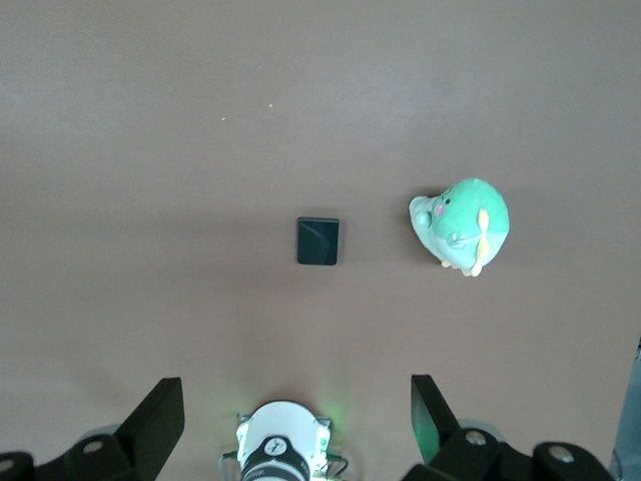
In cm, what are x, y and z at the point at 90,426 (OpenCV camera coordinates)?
(-48.7, 38.7, 80.5)

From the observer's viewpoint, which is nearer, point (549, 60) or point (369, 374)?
point (549, 60)

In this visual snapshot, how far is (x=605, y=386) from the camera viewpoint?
75.5cm

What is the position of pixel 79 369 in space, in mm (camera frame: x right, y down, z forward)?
(-489, 256, 773)

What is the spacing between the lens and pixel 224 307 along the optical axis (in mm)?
732

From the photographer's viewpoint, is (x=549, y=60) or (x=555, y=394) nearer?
(x=549, y=60)

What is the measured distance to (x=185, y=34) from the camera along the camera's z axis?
0.621 meters

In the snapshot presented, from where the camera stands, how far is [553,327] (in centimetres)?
72.7

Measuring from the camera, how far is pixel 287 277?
0.716m

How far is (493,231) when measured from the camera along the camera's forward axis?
503 millimetres

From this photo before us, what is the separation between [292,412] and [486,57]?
2.373 feet

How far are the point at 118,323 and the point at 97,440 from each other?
73.0cm

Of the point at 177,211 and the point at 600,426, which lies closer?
the point at 177,211

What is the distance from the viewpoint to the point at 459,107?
638mm

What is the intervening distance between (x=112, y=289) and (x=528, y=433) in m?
0.873

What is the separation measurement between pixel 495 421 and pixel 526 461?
2.627ft

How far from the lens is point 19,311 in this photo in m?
0.743
